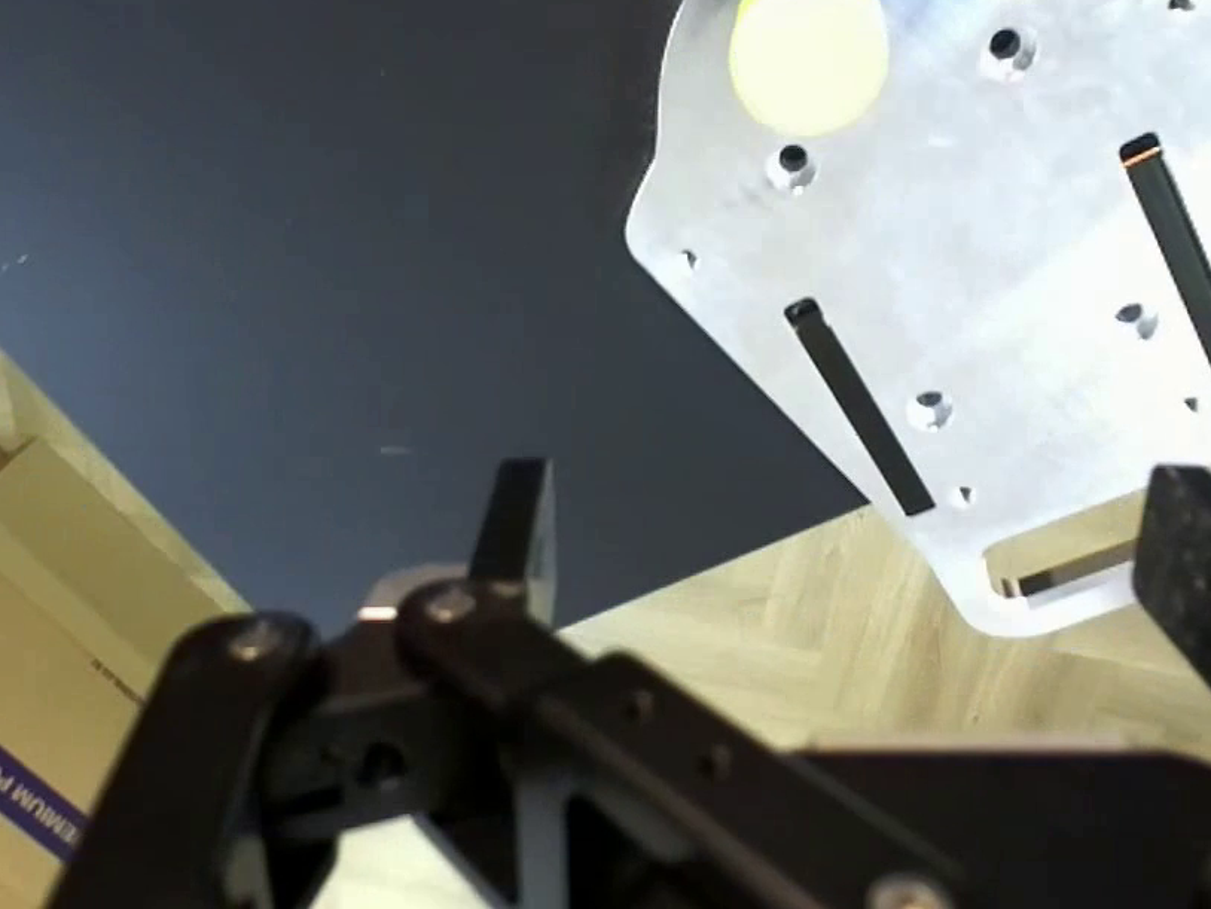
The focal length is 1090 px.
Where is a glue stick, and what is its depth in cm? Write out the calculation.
Position in the image: (811, 54)
Endpoints: (734, 17), (884, 17)
Apparent span = 884 - 734 = 150 px
True span ≈ 2.8 cm
Depth = focal length × true span / apparent span = 1090 × 2.8 / 150 = 20.3 cm
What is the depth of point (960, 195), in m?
0.341
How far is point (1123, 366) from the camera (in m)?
0.365
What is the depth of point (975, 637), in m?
1.488
